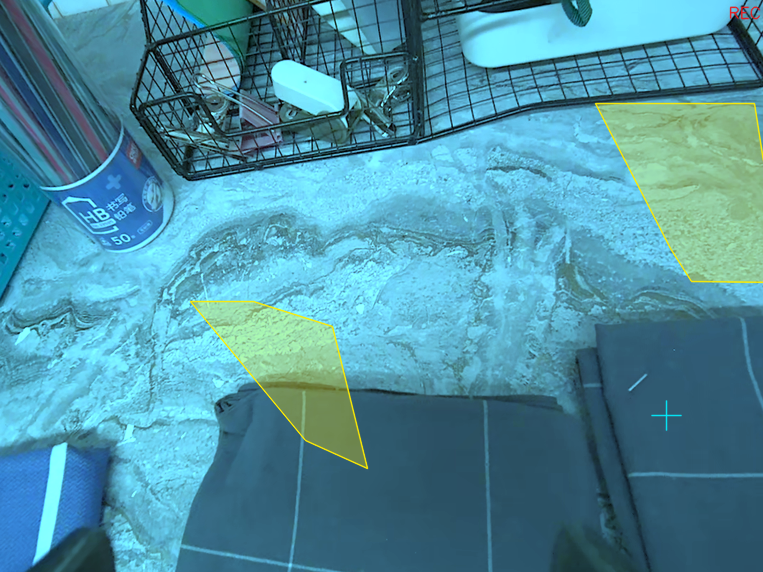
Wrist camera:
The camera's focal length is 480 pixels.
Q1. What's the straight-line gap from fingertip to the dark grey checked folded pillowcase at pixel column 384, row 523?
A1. 14.1 centimeters

